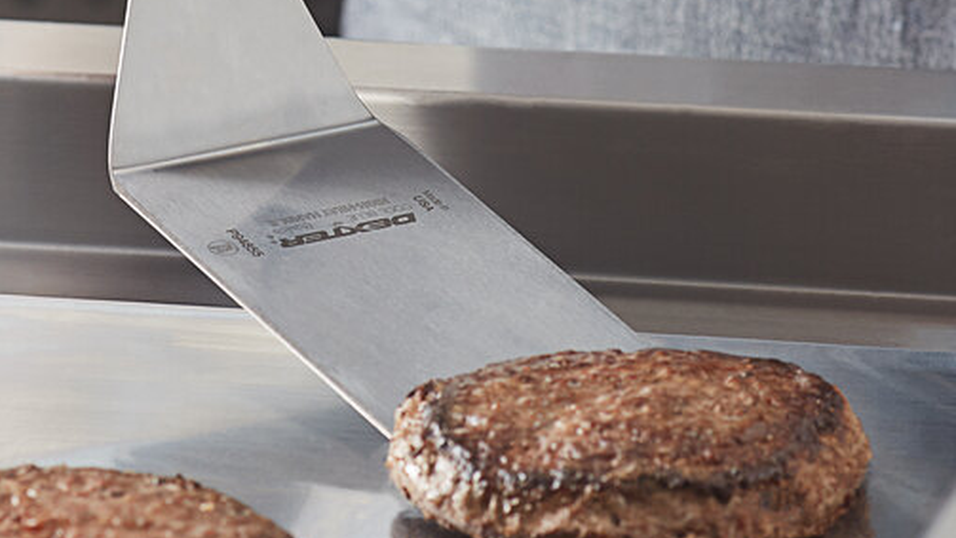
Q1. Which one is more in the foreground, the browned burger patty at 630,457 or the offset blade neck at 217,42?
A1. Closer: the browned burger patty

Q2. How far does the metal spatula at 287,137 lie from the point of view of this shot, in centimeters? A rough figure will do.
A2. Close to 81 cm.

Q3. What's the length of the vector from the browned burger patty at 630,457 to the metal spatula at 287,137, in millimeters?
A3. roughly 175 mm

